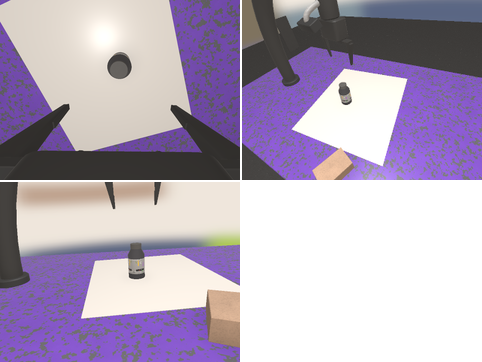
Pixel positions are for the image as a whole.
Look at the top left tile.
### I want to know how far the surface at (54, 143) is from the camera. (Unit: centimetres) Just the number.
40.0

### I want to know how far the bottle at (119, 65) is from the camera. (Unit: centimetres) Just the number.
21.9

### I want to know how far the surface at (71, 79) is from the camera. (Unit: centimetres) Just the number.
32.9

### I want to know how far the surface at (98, 85) is from the camera. (Unit: centimetres) Just the number.
33.2

### I want to know how far the surface at (22, 123) is from the camera. (Unit: centimetres) Just the number.
37.8

